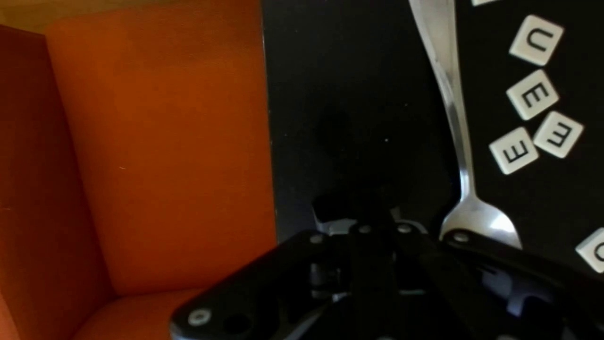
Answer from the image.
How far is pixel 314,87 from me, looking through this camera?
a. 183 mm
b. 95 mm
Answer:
a
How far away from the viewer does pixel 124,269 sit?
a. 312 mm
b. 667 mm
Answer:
b
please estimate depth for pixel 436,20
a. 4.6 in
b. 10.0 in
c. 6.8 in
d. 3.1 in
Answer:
c
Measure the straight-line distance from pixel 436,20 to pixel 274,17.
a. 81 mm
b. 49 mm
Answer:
a
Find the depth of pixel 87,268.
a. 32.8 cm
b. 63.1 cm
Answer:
b
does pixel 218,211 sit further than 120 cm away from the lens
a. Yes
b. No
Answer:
b
